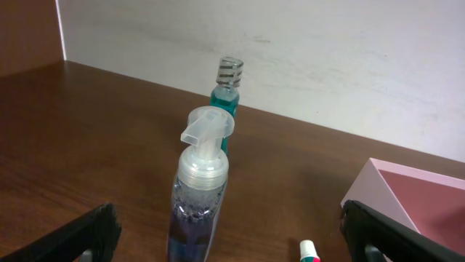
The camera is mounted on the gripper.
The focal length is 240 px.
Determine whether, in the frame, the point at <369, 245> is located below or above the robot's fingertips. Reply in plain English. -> In the frame, the point at <369, 245> is below the robot's fingertips.
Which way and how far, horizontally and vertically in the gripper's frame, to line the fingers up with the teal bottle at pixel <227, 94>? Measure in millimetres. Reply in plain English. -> It's 8 mm left and 20 mm down.
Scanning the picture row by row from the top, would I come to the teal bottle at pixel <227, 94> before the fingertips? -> Yes.
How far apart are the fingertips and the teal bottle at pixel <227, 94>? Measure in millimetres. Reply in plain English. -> I'd put it at 226 mm.
